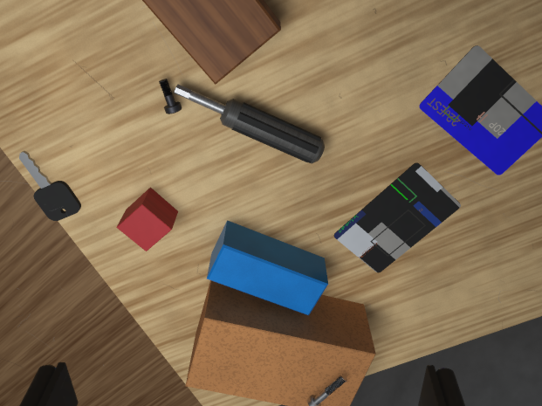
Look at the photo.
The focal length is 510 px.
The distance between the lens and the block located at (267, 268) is 37.0 centimeters.
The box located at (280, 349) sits 37.6 centimeters from the camera.
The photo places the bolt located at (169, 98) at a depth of 34.1 centimeters.
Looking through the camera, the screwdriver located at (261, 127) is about 33.8 centimeters away.
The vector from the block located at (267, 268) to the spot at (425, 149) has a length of 14.3 centimeters.
